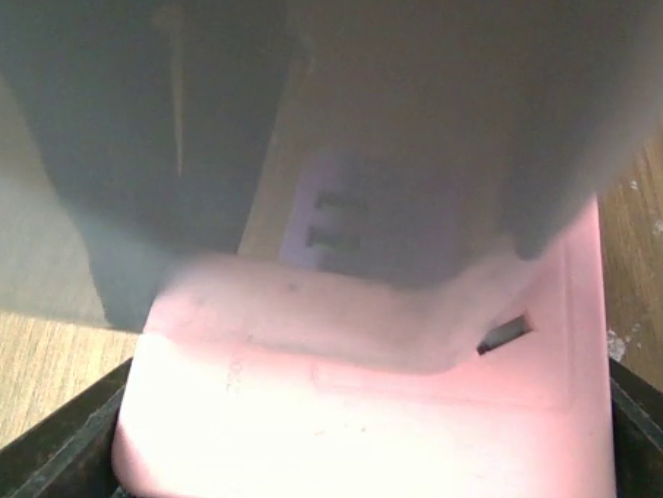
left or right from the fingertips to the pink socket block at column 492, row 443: Right
